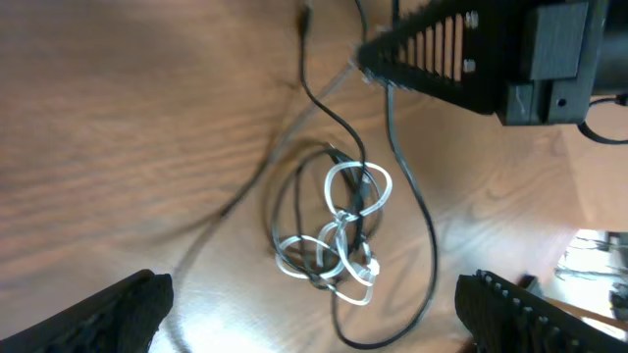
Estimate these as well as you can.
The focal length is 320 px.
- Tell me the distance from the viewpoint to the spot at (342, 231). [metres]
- 0.393 meters.
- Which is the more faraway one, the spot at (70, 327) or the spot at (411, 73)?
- The spot at (411, 73).
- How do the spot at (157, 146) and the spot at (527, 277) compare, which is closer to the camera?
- The spot at (157, 146).
